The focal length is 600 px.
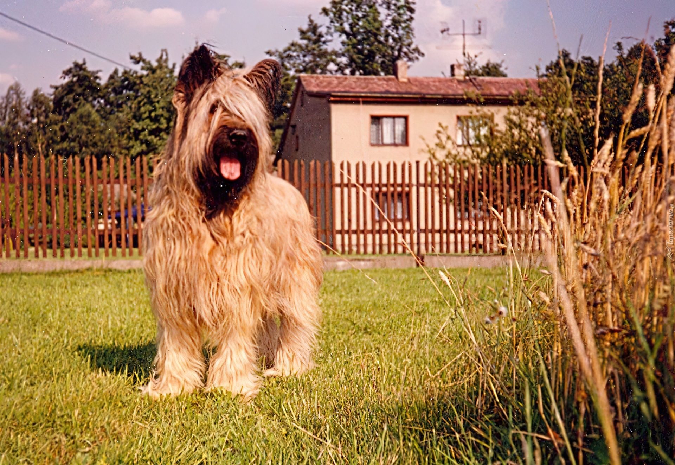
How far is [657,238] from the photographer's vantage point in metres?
1.73

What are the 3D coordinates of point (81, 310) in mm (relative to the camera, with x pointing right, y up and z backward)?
(-2640, -805, -6137)

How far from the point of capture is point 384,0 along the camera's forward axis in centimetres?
2917

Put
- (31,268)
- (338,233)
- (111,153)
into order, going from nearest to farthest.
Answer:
(31,268)
(338,233)
(111,153)

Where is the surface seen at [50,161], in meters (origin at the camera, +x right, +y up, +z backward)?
(-5.93, 1.46, -12.34)

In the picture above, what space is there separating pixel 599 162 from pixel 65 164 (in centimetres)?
1320

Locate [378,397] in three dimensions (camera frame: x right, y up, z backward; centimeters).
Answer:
(21, -84, -304)

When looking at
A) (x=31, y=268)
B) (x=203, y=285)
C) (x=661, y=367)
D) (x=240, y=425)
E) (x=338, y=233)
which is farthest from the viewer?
(x=338, y=233)

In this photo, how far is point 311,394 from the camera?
11.0 feet

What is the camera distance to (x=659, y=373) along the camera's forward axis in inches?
70.1

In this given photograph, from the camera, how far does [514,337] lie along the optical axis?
8.32 feet

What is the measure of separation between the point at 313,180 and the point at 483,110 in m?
4.49

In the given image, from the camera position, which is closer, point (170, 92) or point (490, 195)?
point (490, 195)

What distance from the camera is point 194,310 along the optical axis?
362cm

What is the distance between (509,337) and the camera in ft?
8.42

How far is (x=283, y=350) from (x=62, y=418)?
164 centimetres

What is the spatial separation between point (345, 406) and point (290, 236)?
4.61 ft

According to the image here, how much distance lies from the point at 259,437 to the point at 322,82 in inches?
975

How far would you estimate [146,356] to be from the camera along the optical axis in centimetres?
448

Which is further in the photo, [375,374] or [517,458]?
[375,374]

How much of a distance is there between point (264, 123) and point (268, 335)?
63.6 inches

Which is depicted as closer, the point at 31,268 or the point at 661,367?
the point at 661,367

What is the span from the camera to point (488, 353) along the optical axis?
267 centimetres
